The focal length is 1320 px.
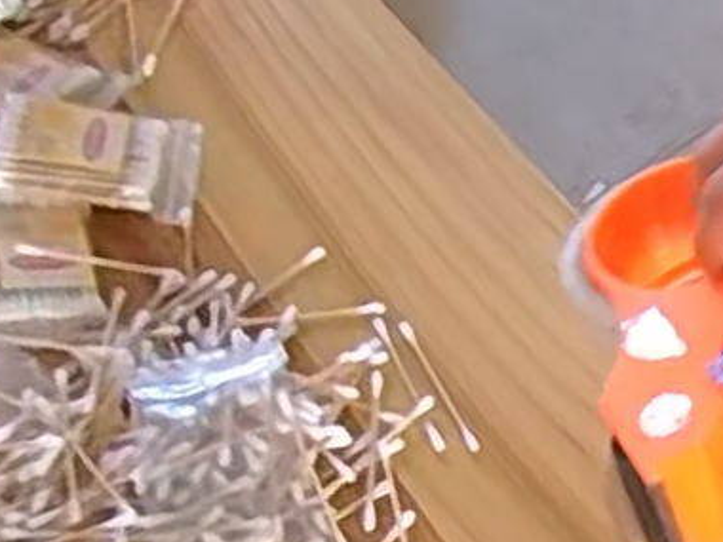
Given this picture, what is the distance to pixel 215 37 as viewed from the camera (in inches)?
28.24

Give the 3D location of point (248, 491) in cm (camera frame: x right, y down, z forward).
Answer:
(-4.6, 9.2, 55.1)

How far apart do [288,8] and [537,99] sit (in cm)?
61.5

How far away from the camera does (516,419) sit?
22.77 inches

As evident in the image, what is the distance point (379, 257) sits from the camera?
0.633 meters

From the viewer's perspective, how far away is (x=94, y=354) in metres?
0.588

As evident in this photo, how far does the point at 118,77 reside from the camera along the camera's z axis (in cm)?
69.5

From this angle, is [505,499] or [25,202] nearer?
[505,499]

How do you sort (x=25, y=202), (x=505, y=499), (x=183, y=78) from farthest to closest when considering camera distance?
(x=183, y=78) > (x=25, y=202) > (x=505, y=499)

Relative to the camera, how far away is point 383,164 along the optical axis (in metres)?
0.677

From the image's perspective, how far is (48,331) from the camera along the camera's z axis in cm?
60.5

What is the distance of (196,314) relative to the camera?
61.1 centimetres

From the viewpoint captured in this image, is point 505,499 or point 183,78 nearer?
point 505,499

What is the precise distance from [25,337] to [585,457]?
0.250 m

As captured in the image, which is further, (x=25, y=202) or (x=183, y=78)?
(x=183, y=78)

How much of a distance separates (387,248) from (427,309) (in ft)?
0.136

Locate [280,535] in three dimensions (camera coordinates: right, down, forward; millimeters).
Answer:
(-33, 108, 542)

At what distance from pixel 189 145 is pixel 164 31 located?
0.079 m

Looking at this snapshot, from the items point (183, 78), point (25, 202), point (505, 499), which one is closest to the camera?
point (505, 499)

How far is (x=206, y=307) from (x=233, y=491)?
9.9 cm

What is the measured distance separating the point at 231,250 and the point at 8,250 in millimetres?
97

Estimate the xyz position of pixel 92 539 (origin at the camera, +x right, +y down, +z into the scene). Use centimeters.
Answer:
(-10.7, 10.9, 54.3)

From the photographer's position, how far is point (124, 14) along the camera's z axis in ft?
2.384
